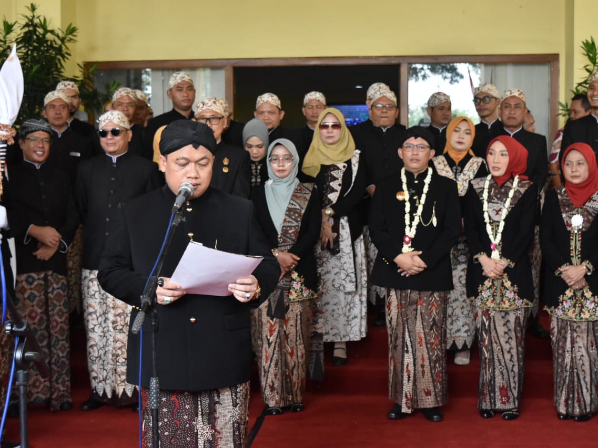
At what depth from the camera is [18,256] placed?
16.3 ft

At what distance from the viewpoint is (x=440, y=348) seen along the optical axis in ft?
15.8

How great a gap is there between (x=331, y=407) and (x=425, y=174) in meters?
1.62

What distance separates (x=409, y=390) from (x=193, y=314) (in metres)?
2.45

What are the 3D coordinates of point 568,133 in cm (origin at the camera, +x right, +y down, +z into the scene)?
(216, -73, 633)

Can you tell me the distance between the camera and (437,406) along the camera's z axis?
4.80m

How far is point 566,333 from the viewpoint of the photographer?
4.84m

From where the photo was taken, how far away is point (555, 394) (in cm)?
493

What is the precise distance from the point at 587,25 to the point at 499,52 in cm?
83

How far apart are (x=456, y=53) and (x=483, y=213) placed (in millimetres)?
3262

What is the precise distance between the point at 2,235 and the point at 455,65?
5.11 metres

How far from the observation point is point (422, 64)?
7844mm

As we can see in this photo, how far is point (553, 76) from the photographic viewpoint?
772 centimetres

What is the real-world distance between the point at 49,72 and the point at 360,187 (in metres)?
3.11

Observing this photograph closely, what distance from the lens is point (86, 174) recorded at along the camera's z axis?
203 inches

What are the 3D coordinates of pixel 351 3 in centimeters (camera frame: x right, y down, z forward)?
(51, -217, 776)

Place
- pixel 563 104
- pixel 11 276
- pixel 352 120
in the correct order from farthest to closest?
pixel 352 120, pixel 563 104, pixel 11 276

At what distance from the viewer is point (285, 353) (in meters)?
5.00

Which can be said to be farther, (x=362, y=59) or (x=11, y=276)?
(x=362, y=59)

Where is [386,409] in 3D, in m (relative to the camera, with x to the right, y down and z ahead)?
(0.56, 1.20, 5.07)

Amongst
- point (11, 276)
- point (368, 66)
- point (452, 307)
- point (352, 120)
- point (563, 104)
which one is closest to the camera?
point (11, 276)

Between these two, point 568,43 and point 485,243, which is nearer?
point 485,243

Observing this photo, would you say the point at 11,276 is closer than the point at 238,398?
No
